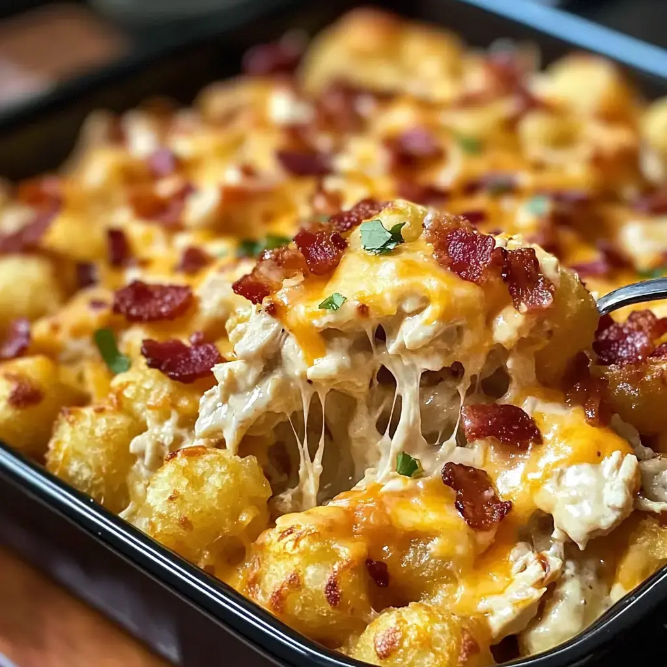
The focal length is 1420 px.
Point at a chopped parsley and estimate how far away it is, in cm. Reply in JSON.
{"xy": [260, 245], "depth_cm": 39.3}
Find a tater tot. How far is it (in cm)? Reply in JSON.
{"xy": [312, 574], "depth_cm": 30.2}
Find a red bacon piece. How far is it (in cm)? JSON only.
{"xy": [182, 359], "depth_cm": 34.6}
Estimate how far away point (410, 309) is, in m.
0.308
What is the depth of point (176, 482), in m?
0.319
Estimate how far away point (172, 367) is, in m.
0.344
